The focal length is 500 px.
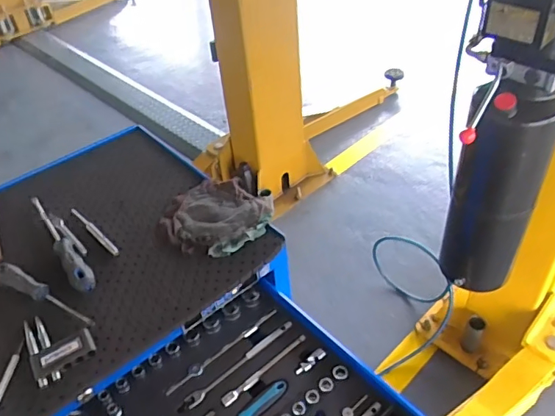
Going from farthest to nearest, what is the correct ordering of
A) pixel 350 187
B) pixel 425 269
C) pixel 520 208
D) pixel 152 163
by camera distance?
pixel 350 187, pixel 425 269, pixel 520 208, pixel 152 163

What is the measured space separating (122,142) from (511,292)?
3.681 ft

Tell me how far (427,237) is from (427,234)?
13 millimetres

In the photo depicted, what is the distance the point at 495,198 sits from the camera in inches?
43.01

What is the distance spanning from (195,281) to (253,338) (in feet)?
0.398

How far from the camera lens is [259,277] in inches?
29.55

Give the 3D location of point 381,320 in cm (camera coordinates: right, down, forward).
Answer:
(37.1, 39.9, 177.2)

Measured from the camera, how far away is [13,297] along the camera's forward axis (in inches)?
27.37

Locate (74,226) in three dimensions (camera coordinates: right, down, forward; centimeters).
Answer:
(-32.2, 3.0, 79.6)

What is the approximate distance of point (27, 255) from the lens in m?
0.747

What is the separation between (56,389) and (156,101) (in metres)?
2.331

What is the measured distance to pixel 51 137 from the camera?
2503 millimetres

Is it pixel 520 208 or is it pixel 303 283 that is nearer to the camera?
pixel 520 208

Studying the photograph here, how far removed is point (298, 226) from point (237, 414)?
129.2cm

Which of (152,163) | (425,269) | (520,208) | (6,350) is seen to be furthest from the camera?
(425,269)

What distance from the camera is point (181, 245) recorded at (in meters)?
0.752

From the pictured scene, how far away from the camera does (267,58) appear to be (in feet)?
5.957

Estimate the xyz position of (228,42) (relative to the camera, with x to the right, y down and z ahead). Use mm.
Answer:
(-173, -591, 1781)

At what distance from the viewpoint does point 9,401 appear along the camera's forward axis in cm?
58.4

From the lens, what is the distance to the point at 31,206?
83.2 cm

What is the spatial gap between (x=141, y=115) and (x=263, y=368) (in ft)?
7.753

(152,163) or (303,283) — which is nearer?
(152,163)

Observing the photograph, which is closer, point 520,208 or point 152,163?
point 152,163
